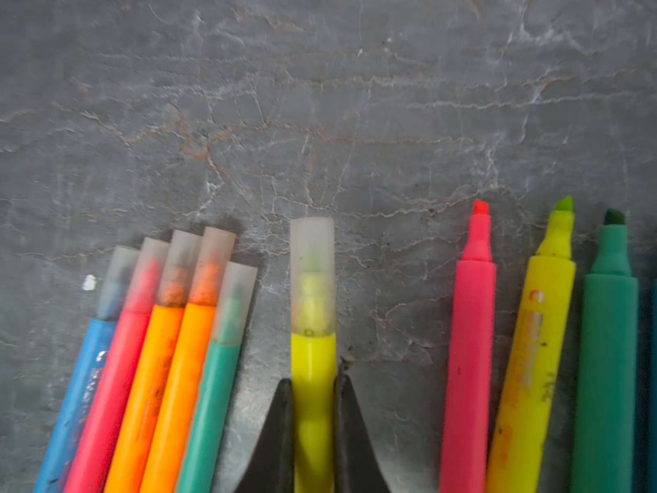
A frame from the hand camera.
(1) Distance of the surface at column 73, row 328 from the lens?
Options: 15 centimeters | 32 centimeters | 151 centimeters | 70 centimeters
Solution: 15 centimeters
(2) Does the surface at column 148, row 200 lie farther from the camera than the surface at column 603, row 304?
Options: Yes | No
Solution: Yes
(3) Looking at this photo, what's the depth of the surface at column 475, row 426?
Options: 11 centimeters | 4 centimeters | 18 centimeters | 7 centimeters
Solution: 11 centimeters
